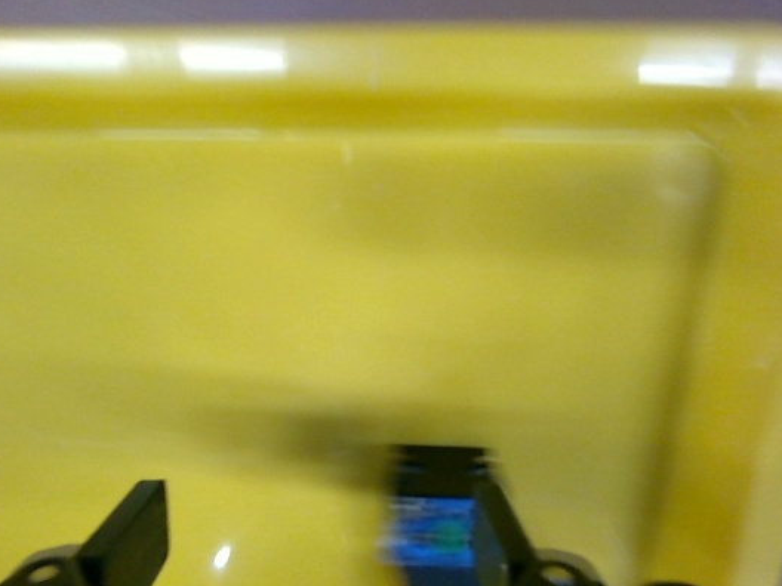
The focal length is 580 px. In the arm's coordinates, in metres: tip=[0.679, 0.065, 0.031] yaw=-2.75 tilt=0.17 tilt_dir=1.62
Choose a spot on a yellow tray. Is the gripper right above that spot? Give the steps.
Yellow tray: pixel (227, 261)
Where the gripper would land: (336, 439)
Offset right in the picture ≈ -0.032 m
Offset up in the picture ≈ 0.063 m
Picture right, in the arm's axes = (cos(yaw), sin(yaw)) = (cos(-2.75), sin(-2.75)) = (-0.924, -0.382)
Picture up, in the arm's axes = (-sin(yaw), cos(yaw)) = (0.382, -0.924)
Move = offset right · picture right + offset up · picture up = -0.032 · (-0.924, -0.382) + 0.063 · (0.382, -0.924) = (0.054, -0.046) m
Goal = tip + move = (0.679, 0.065) + (0.054, -0.046) = (0.733, 0.019) m
Length of the move = √(0.054² + (-0.046)²) = 0.071 m
Lined up (within 0.02 m)? 0.071 ≥ 0.02, so no
